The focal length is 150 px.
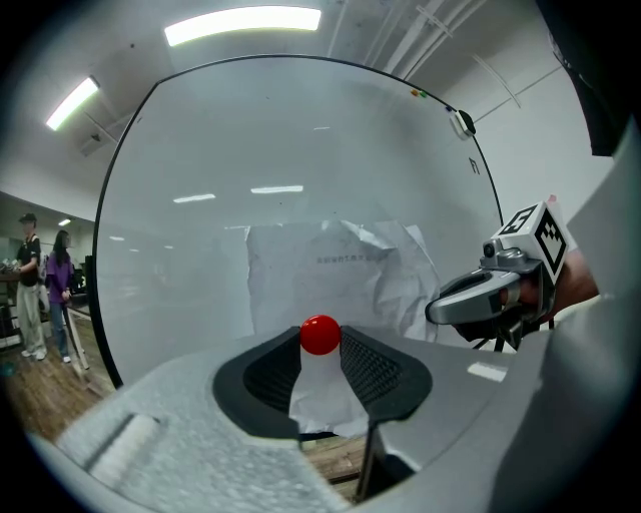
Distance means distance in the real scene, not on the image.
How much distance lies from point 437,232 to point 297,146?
0.318 meters

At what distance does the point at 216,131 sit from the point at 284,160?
0.516ft

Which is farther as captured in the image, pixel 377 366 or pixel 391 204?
pixel 391 204

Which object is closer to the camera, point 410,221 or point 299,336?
point 299,336

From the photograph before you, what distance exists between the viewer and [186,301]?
18.1 centimetres

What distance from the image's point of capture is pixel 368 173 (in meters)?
0.247

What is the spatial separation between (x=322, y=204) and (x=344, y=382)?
270 mm

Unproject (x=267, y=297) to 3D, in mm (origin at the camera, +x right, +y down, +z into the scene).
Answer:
(-65, 52, 177)

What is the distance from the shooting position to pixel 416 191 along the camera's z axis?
0.266 metres

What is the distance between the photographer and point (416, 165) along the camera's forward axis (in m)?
0.273

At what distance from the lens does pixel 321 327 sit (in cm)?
10.5

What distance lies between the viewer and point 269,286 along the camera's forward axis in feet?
0.577

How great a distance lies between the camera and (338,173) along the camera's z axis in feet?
0.776

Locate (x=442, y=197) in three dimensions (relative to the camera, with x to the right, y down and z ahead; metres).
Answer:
(0.279, -0.131, 0.281)

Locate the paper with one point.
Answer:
(342, 277)

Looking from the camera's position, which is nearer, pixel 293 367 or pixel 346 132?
pixel 293 367

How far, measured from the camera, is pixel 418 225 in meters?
0.259

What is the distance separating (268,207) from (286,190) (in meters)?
0.039
